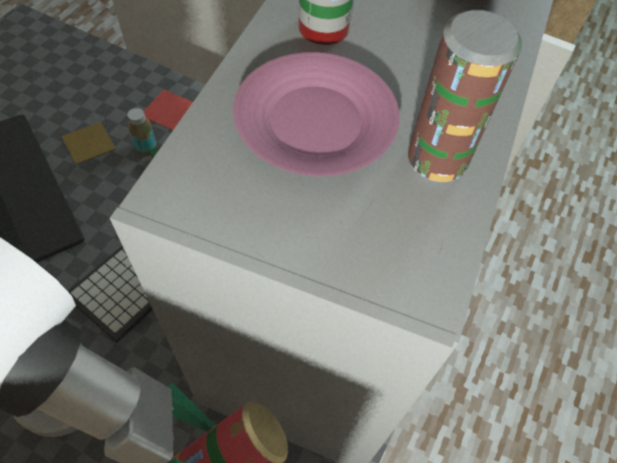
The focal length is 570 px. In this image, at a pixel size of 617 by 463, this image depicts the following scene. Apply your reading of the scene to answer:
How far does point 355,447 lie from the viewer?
2.443 feet

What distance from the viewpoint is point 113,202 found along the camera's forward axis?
109.6 centimetres

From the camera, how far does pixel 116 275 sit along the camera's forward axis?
996mm

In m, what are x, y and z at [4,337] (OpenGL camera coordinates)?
(-0.205, -0.072, -0.388)

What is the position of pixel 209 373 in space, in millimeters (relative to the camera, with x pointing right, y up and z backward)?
(-125, -180, -718)

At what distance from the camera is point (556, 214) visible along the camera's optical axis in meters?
1.91

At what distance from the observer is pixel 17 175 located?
1.10 metres

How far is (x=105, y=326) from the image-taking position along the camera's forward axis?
0.95 m

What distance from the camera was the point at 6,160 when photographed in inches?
44.19

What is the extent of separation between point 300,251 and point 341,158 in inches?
3.58

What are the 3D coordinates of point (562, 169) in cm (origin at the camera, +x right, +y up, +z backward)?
(91.0, 22.2, -201.3)

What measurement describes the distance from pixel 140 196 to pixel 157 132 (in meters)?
0.78

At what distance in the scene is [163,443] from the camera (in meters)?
0.48

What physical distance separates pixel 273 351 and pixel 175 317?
11.1cm

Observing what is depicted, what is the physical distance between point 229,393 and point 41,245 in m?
0.49

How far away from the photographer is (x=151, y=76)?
50.25 inches

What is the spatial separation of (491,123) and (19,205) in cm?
89.5
